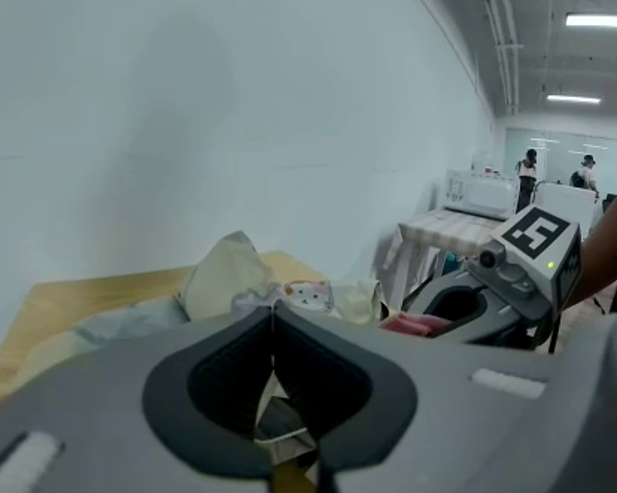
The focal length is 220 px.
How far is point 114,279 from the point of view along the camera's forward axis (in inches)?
14.00

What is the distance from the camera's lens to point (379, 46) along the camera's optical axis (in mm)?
679

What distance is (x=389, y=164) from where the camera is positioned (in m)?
0.923

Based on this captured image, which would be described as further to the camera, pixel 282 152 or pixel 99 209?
pixel 282 152

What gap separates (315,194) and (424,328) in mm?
540

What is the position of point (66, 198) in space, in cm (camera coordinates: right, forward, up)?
(-43.0, 26.0, 6.1)

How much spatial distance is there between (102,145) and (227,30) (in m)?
0.375

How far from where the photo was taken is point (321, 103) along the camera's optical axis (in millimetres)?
577

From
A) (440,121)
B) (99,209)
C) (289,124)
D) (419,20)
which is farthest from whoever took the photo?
(440,121)

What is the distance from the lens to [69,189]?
25.9 centimetres

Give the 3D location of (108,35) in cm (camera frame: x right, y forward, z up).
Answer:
(-36.0, 19.0, 37.1)

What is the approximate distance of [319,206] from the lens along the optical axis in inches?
27.53

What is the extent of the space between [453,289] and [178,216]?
1.569ft

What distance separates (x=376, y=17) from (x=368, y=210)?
2.705 ft

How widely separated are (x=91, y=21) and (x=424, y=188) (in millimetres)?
1560

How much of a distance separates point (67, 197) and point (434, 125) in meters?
1.682

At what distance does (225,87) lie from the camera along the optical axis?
387mm

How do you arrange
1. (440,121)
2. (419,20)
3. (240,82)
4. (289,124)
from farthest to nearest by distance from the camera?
(440,121) → (419,20) → (289,124) → (240,82)

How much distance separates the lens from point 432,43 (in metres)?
1.019

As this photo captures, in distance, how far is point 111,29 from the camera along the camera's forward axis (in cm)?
18.8

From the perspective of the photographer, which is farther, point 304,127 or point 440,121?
point 440,121

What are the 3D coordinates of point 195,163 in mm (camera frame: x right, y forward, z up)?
(-235, 408, 170)

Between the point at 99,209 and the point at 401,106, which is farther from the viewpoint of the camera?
the point at 401,106
